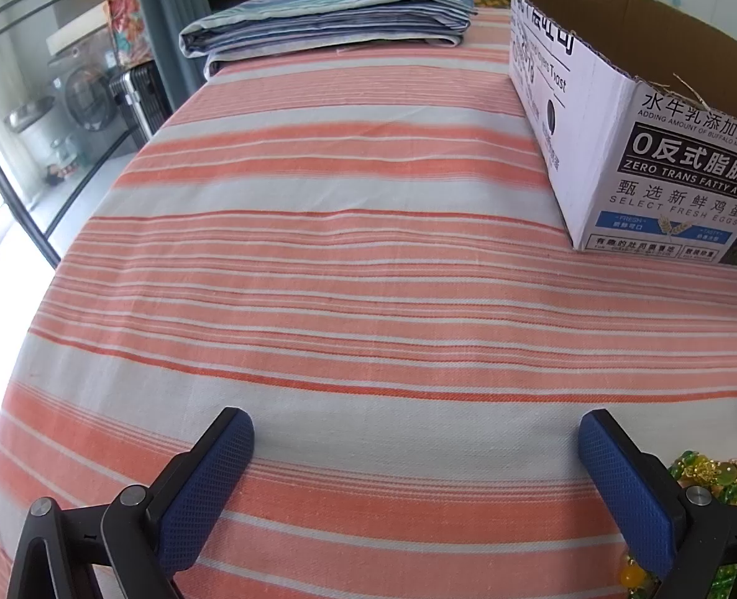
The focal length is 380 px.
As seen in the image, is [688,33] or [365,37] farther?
[365,37]

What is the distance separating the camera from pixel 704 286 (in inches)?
4.92

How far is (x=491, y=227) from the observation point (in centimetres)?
15.4

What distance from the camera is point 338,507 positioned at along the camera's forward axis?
0.316ft

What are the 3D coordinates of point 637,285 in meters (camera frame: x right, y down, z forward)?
(0.110, -0.006, 0.130)

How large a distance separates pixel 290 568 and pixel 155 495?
0.044 m

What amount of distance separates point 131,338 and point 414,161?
0.157 metres

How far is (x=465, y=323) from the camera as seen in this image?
0.421 ft

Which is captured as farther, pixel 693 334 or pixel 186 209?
pixel 186 209

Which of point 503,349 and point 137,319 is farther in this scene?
point 137,319

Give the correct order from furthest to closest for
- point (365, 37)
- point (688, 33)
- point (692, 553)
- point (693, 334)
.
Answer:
point (365, 37) → point (688, 33) → point (693, 334) → point (692, 553)

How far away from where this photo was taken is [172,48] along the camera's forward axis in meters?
1.146

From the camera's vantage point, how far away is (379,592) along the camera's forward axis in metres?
0.081

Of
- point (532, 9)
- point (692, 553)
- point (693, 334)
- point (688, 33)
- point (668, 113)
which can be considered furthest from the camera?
point (688, 33)

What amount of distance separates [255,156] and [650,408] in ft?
0.742

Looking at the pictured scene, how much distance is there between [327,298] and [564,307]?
3.44 inches

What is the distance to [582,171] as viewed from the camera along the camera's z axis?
0.127 meters

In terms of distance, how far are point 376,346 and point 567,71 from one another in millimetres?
135

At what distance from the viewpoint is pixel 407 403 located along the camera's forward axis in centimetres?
11.4

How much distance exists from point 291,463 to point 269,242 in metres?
0.094

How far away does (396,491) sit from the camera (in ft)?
0.321

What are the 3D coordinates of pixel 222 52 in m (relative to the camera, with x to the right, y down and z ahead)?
(-0.167, -0.266, 0.334)

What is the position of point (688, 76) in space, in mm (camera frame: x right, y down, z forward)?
(260, -193, 196)
